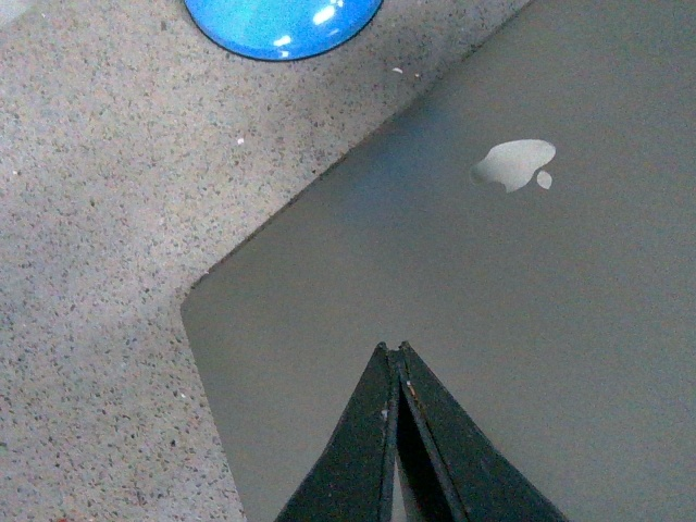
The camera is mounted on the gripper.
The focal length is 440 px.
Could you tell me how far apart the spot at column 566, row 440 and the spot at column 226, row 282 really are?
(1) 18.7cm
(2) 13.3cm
1
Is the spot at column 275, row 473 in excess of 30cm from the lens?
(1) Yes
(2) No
2
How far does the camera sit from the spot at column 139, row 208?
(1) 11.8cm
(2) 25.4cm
2
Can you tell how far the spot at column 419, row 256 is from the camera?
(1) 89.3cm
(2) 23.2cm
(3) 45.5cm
2
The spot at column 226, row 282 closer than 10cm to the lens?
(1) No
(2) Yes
1
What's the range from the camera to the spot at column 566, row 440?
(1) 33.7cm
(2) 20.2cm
2
